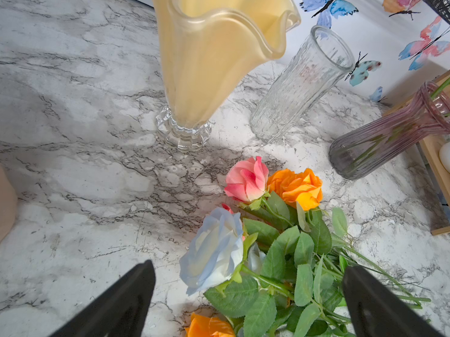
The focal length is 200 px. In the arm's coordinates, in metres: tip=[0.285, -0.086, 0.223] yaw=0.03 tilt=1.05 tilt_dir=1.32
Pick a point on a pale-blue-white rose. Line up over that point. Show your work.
Pale-blue-white rose: at (212, 247)
Going straight down, the gripper lands at: (194, 278)
Error right in the picture ≈ 0.013 m
Error up in the picture ≈ 0.024 m
Picture right, in the arm's axes = (cos(yaw), sin(yaw)) = (cos(0.03), sin(0.03)) = (1.000, 0.030)
Picture up, in the arm's axes = (-sin(yaw), cos(yaw)) = (-0.030, 1.000)
Move = error right · picture right + error up · picture up = 0.013 · (1.000, 0.030) + 0.024 · (-0.030, 1.000) = (0.012, 0.024) m
New position = tip + move = (0.285, -0.086) + (0.012, 0.024) = (0.297, -0.062) m
Length of the move = √(0.012² + 0.024²) = 0.027 m
Lined up before moving (within 0.02 m)? 0.027 ≥ 0.02, so no
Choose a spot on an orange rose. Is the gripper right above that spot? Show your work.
Orange rose: at (297, 187)
Going straight down, the gripper lands at: (194, 278)
Error right in the picture ≈ 0.132 m
Error up in the picture ≈ 0.106 m
Picture right, in the arm's axes = (cos(yaw), sin(yaw)) = (cos(0.03), sin(0.03)) = (1.000, 0.030)
Picture up, in the arm's axes = (-sin(yaw), cos(yaw)) = (-0.030, 1.000)
Move = error right · picture right + error up · picture up = 0.132 · (1.000, 0.030) + 0.106 · (-0.030, 1.000) = (0.129, 0.110) m
New position = tip + move = (0.285, -0.086) + (0.129, 0.110) = (0.414, 0.024) m
Length of the move = √(0.129² + 0.110²) = 0.170 m
Lined up (within 0.02 m)? 0.170 ≥ 0.02, so no
